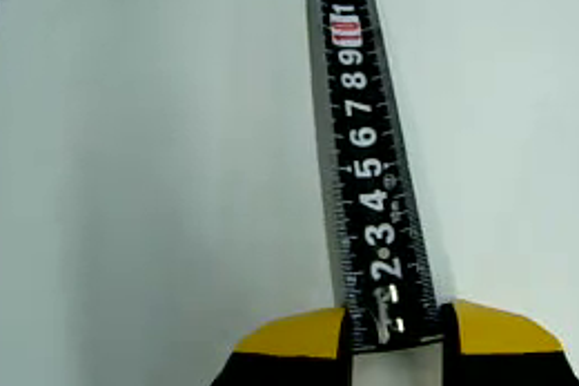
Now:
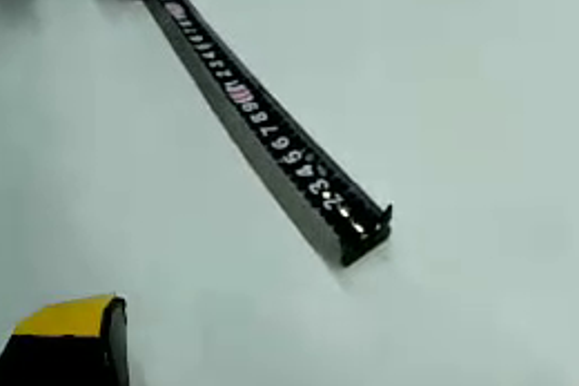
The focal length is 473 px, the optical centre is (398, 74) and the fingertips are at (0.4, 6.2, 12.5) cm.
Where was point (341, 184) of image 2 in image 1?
[410, 246]
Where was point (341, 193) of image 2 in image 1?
[403, 261]
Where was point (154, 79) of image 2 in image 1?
out of view
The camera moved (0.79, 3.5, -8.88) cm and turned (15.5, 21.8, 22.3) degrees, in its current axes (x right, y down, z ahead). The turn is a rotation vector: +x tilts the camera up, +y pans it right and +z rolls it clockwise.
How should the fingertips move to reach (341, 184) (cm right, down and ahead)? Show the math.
Same point in image 1: (410, 246)
Lens distortion: small
Without the rotation = (410, 246) rotated by (-15.5, -21.8, -22.3) degrees = (323, 436)
Parallax in y = 436 - 184 = 252 px
Pixels from centre = 436 - 74 = 362 px
Depth = (focal length * move down - pixels from centre * move ahead) / parallax = (473 * 3.5 - 362 * (-8.88)) / 252 = (1655.5 - (-3214.56)) / 252 = 4870.06 / 252 = 19.3 cm
Right of the camera = (x - centre x) * depth / focal length = (341 - 398) * 19.3 / 473 = -2.3 cm
Down from the camera = (y - centre y) * depth / focal length = (184 - 74) * 19.3 / 473 = 4.5 cm
Offset = (right, down, depth) - fingertips = (-2.3, 4.5, 19.3) - (0.4, 6.2, 12.5) = (-2.7, -1.7, 6.8) cm
Between the fingers? no
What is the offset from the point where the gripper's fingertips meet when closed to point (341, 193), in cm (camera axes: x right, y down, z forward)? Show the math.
Same point in image 1: (403, 261)
Lens distortion: small
Without the rotation = (403, 261) rotated by (-15.5, -21.8, -22.3) degrees = (322, 460)
Parallax in y = 460 - 193 = 267 px
Pixels from centre = 460 - 74 = 386 px
Depth = (focal length * move down - pixels from centre * move ahead) / parallax = (473 * 3.5 - 386 * (-8.88)) / 267 = (1655.5 - (-3427.68)) / 267 = 5083.18 / 267 = 19.0 cm
Right of the camera = (x - centre x) * depth / focal length = (341 - 398) * 19.0 / 473 = -2.3 cm
Down from the camera = (y - centre y) * depth / focal length = (193 - 74) * 19.0 / 473 = 4.8 cm
Offset = (right, down, depth) - fingertips = (-2.3, 4.8, 19.0) - (0.4, 6.2, 12.5) = (-2.7, -1.4, 6.5) cm
Between the fingers? no
